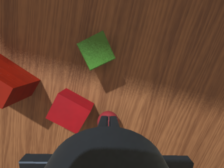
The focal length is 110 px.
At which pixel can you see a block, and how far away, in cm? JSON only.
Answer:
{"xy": [69, 110], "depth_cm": 20.5}

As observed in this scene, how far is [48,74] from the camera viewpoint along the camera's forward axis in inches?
8.99

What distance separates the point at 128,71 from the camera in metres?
0.225

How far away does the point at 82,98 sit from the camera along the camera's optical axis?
9.04 inches

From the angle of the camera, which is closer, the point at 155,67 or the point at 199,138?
the point at 155,67

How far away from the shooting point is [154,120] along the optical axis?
0.812 feet

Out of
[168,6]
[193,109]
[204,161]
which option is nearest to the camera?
[168,6]

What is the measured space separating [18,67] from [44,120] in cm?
12.0

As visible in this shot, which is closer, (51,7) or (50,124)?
(51,7)

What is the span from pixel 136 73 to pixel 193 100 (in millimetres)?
133

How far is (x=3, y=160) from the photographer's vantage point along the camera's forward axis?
278mm

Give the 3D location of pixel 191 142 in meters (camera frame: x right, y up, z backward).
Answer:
(0.180, -0.133, -0.258)

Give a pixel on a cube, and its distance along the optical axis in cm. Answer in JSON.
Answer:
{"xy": [96, 50], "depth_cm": 17.3}

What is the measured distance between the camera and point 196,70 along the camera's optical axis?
0.222 m

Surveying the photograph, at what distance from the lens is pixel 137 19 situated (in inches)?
8.01

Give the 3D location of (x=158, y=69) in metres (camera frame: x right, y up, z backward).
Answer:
(0.092, 0.029, -0.223)

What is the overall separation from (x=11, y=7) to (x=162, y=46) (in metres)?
0.280

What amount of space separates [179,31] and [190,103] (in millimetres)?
147

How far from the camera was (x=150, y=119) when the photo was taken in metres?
0.247
